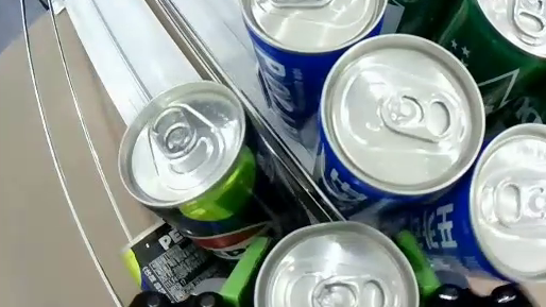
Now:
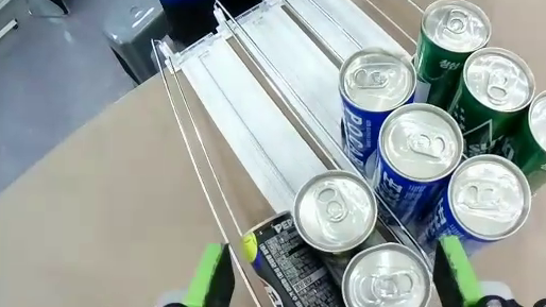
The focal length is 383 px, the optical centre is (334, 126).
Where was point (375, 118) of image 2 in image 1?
[312, 65]
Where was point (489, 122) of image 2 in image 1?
[513, 74]
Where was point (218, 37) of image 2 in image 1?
out of view
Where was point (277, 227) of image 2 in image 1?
[164, 241]
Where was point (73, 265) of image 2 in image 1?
out of view
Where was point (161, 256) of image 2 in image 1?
[48, 261]
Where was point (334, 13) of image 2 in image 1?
out of view
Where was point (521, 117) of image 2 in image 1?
out of view
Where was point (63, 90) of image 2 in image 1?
out of view
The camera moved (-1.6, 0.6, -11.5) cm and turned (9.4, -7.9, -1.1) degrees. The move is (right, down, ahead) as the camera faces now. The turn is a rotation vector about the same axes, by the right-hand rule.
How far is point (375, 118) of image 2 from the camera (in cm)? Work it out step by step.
Match in image 1: (312, 65)
Lens distortion: small
Without the rotation = (312, 65) rotated by (-9.4, 7.9, 1.1) degrees = (366, 128)
Disparity in y = 128 - 118 = 10 px
Pixels from centre = 128 - 126 = 2 px
Depth = (focal length * move down - pixels from centre * move ahead) / disparity = (383 * 0.6 - 2 * (-11.5)) / 10 = (229.8 - (-23)) / 10 = 252.8 / 10 = 25.3 cm
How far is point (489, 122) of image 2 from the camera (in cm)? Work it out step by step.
Match in image 1: (513, 74)
Lens distortion: too large to triangulate
Estimated depth ~ 24.3 cm
